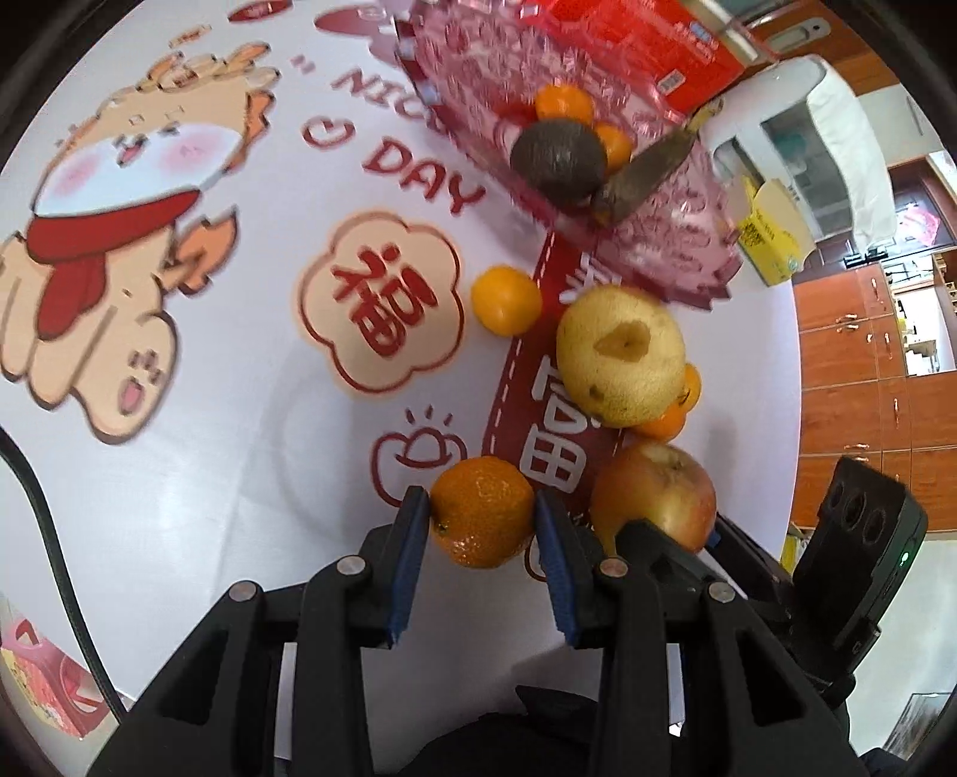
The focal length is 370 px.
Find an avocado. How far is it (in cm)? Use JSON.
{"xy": [559, 159], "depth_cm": 16.2}
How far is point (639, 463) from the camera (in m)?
0.152
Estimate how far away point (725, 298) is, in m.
0.180
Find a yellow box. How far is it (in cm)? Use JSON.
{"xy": [771, 238], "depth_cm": 32.5}
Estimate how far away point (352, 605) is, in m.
0.071
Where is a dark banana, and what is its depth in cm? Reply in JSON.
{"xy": [651, 170], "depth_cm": 20.7}
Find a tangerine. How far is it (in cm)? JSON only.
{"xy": [481, 519], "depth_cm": 11.4}
